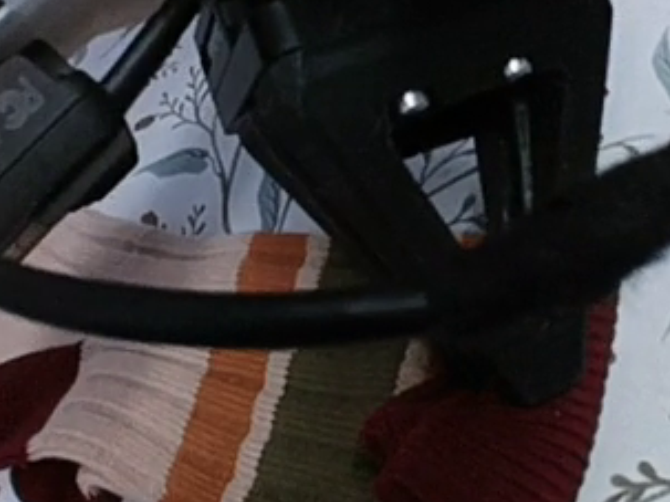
The point at (648, 40) is how far from the camera?
1) 40.2 cm
2) 19.9 cm
-> 2
Report the point-to-point distance between the point at (648, 40) and the point at (573, 63).
1) 1.3 cm
2) 4.7 cm
3) 2.5 cm
4) 9.0 cm
-> 4
Judge whether the point at (348, 138) lies more than 6 cm away from the camera.
1) No
2) Yes
-> 2
Give me the range from the camera to the point at (438, 202).
1) 33.7 cm
2) 11.8 cm
3) 57.0 cm
4) 20.0 cm
-> 4
Where along the depth axis is the point at (56, 85), counting from the camera?
1) 11.1 cm
2) 23.5 cm
3) 5.2 cm
-> 1
Which of these is closer to the viewer: the point at (573, 63) or the point at (427, 361)?
1) the point at (573, 63)
2) the point at (427, 361)
-> 1
How far into the scene is the point at (456, 419), counting from the camera?
1) 14.2 cm
2) 7.5 cm
-> 1
The point at (438, 202) to the point at (427, 361), how far?
1) 5.3 cm
2) 8.8 cm
-> 1
